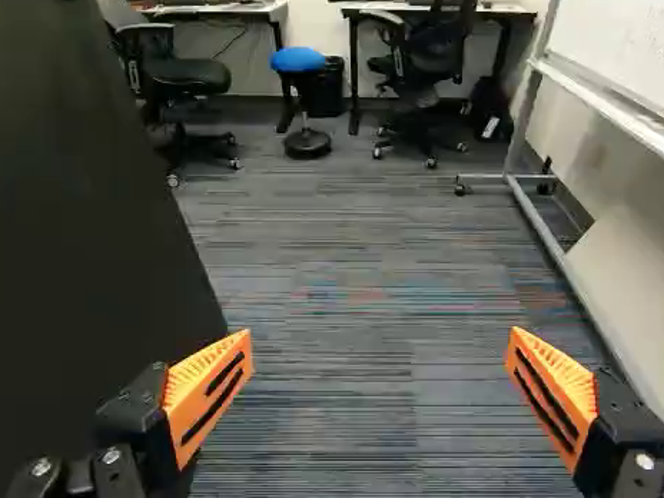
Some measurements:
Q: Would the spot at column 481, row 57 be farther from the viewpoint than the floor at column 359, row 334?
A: Yes.
